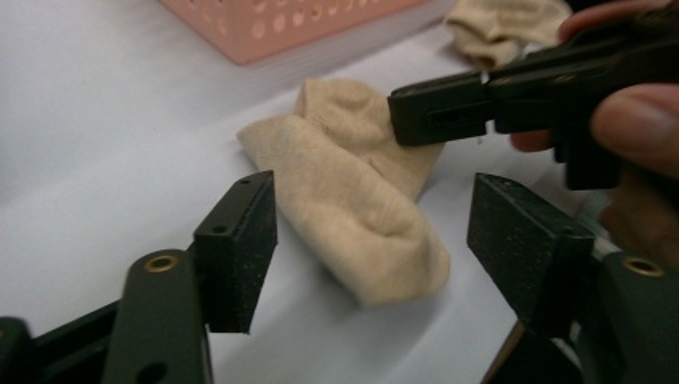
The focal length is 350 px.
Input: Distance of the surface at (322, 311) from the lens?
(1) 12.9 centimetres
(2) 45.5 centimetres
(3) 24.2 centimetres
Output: (1) 12.9 centimetres
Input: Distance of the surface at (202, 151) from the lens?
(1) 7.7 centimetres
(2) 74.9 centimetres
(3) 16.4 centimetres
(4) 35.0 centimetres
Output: (3) 16.4 centimetres
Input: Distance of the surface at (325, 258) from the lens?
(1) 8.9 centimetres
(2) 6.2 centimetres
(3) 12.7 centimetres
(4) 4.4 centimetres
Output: (3) 12.7 centimetres
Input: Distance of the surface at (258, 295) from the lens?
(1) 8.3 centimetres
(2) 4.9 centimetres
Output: (1) 8.3 centimetres
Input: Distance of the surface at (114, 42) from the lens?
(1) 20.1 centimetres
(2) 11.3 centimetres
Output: (1) 20.1 centimetres
